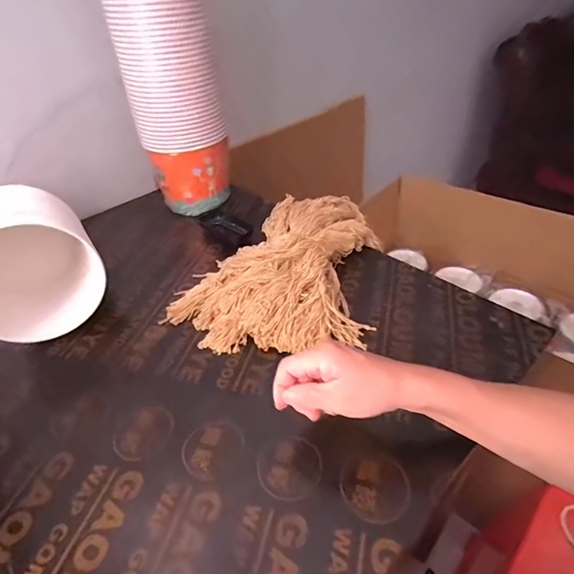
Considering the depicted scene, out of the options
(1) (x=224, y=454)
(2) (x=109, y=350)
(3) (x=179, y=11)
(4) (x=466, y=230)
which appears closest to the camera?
(1) (x=224, y=454)

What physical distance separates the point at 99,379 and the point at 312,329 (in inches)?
10.68

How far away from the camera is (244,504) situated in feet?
1.196

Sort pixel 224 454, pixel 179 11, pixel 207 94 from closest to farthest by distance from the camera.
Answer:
1. pixel 224 454
2. pixel 179 11
3. pixel 207 94

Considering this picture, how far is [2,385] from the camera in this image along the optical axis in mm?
486

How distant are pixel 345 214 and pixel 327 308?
0.716ft

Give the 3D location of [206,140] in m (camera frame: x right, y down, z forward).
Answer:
(-0.147, -0.268, 0.724)

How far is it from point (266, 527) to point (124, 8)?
0.717 meters

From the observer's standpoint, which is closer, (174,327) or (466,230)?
(174,327)

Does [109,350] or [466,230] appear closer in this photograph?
[109,350]

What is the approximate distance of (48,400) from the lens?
46.5 centimetres

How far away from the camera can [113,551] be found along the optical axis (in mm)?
341

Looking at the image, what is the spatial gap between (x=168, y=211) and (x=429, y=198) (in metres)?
0.747

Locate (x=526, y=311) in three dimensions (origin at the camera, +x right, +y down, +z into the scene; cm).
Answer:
(62.3, 6.4, 102.6)

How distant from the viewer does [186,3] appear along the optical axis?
583 mm

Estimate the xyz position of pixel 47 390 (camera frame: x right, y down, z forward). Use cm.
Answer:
(-28.9, 12.4, 47.5)

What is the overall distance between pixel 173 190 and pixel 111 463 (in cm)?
52.3

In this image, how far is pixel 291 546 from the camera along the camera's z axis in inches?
13.24

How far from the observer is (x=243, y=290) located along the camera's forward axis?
534mm

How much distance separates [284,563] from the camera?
0.327 metres

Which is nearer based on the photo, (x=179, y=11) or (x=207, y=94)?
(x=179, y=11)

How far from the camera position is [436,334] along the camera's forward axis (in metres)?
0.504

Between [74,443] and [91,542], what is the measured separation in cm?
11.0
